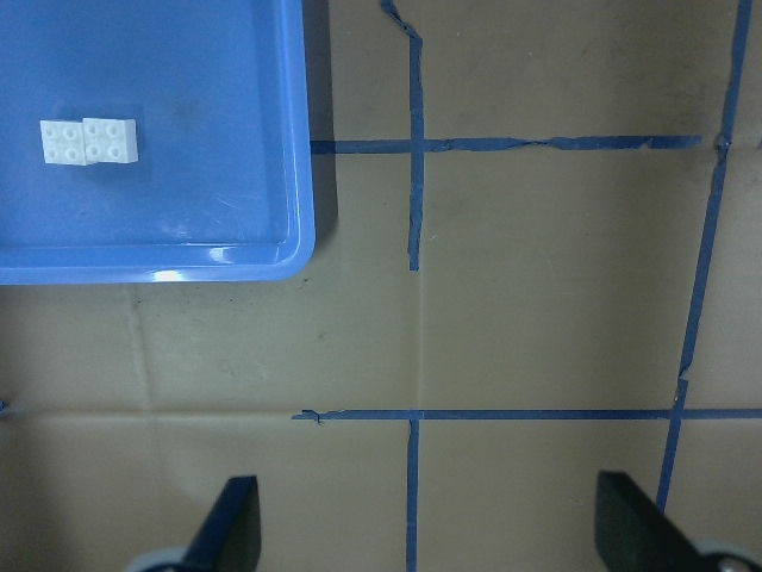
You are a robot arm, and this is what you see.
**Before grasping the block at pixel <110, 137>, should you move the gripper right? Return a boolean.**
False

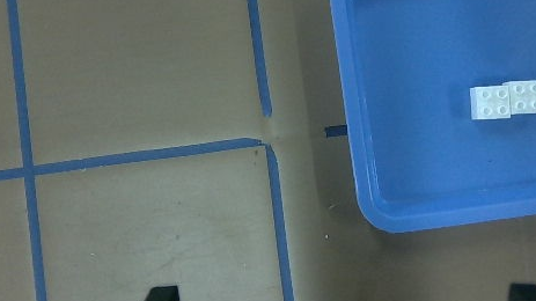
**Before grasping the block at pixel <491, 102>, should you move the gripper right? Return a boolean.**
True

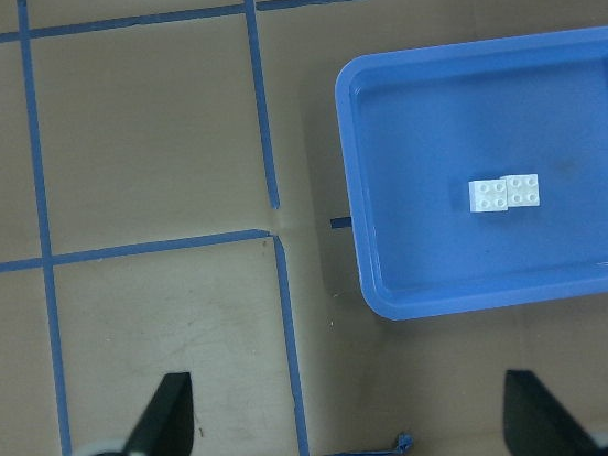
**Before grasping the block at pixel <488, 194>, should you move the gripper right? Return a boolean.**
True

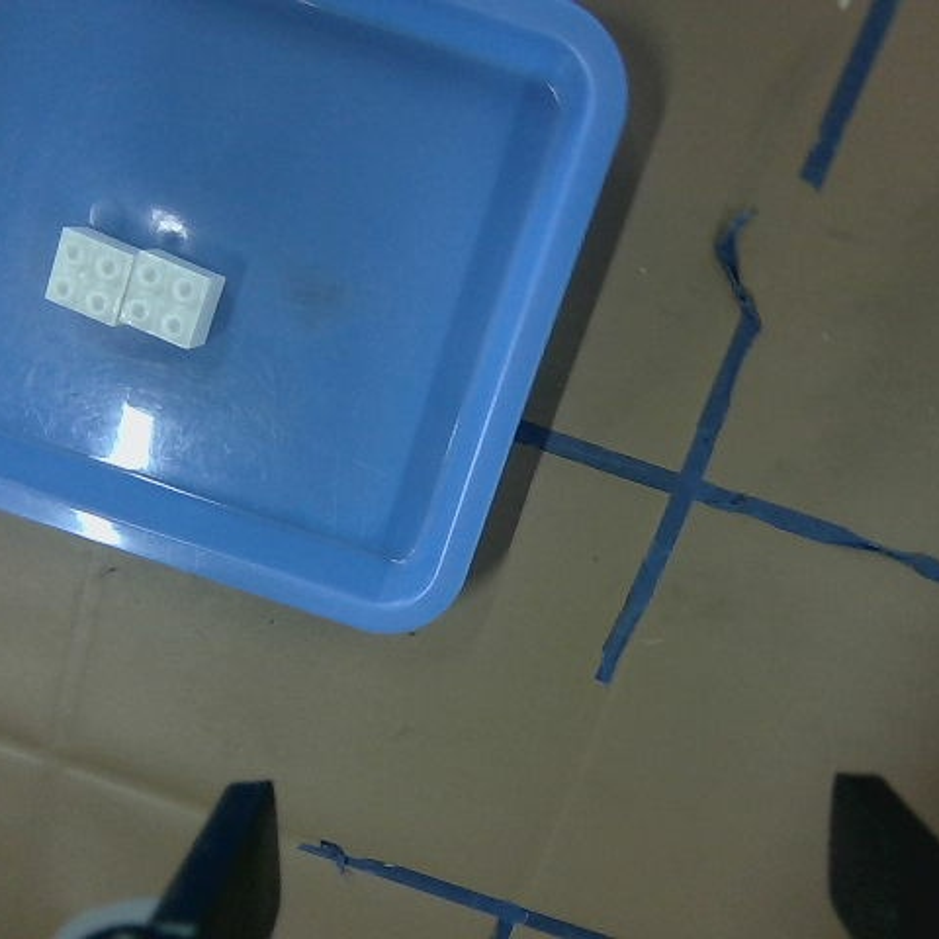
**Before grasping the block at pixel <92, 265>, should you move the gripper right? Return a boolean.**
False

